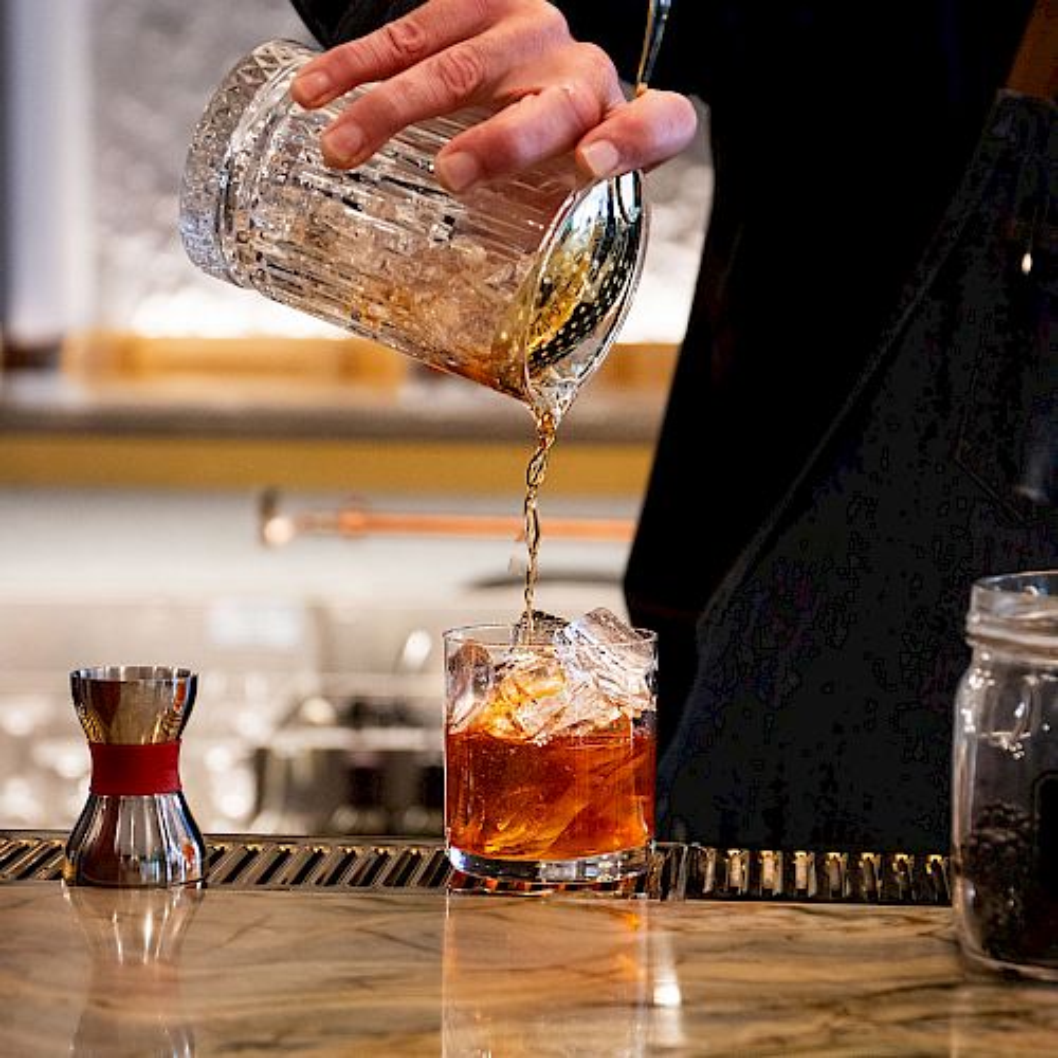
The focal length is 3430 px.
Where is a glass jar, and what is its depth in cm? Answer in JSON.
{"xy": [413, 240], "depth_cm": 125.5}
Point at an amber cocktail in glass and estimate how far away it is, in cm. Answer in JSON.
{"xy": [551, 750], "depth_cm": 119.1}
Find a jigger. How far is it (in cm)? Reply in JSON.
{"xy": [134, 779], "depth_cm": 121.1}
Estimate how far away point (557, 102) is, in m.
1.219
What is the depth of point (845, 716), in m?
1.522
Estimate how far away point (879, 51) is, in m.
1.554
